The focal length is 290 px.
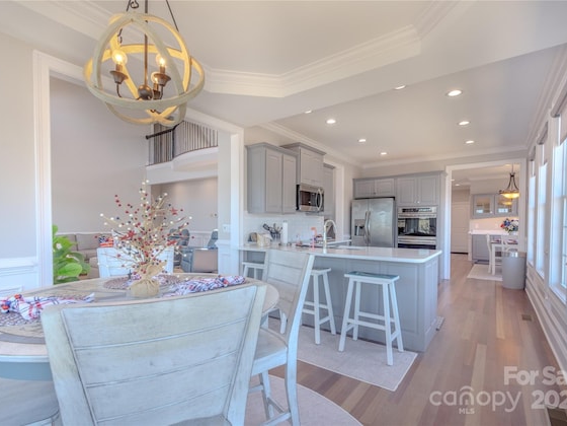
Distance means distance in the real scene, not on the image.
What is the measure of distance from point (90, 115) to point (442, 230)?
31.5ft

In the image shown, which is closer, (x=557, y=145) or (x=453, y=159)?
(x=557, y=145)

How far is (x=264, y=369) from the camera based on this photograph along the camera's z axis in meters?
1.49

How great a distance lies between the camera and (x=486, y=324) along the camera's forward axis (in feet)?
11.2

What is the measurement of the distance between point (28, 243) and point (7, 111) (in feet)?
3.12

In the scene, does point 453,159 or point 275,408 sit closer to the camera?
point 275,408

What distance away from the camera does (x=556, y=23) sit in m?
1.88

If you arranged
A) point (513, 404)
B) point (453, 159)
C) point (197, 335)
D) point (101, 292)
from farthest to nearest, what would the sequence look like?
1. point (453, 159)
2. point (513, 404)
3. point (101, 292)
4. point (197, 335)

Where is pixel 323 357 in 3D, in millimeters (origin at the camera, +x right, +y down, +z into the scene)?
(365, 1313, 2638)

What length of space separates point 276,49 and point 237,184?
1.87 m

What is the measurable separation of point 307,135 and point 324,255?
270 cm

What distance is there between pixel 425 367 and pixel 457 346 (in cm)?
63

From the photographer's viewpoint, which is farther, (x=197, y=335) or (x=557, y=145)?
(x=557, y=145)

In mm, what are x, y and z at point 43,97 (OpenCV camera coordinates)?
(-1818, -870, 2200)

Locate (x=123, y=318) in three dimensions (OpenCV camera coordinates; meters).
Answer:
(-0.38, 0.25, 0.68)

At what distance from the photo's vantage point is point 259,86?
310 centimetres

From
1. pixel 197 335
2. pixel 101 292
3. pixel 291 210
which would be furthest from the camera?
pixel 291 210

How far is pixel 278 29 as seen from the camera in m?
2.30

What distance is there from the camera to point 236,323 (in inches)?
33.9

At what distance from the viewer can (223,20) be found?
7.23 feet

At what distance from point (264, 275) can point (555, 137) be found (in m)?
3.47

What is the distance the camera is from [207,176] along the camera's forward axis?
27.1ft

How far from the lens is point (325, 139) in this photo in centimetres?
535
